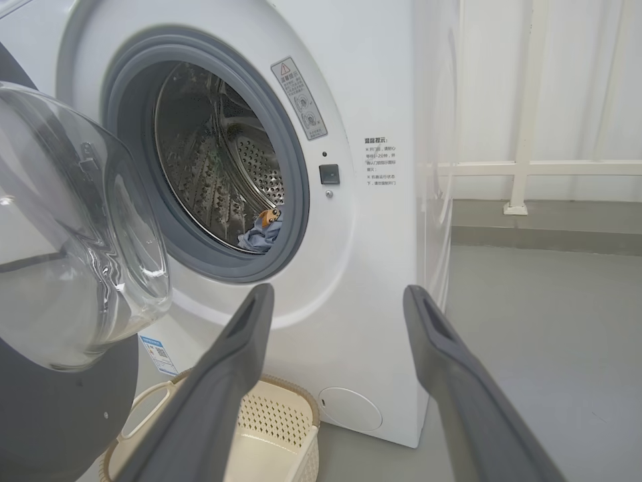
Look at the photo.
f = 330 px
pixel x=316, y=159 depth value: 37.2 centimetres
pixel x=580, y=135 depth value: 101.2 centimetres
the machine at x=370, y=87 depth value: 30.1 centimetres
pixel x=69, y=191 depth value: 29.6 centimetres
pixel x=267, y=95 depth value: 36.3 centimetres
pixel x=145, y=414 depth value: 51.5 centimetres
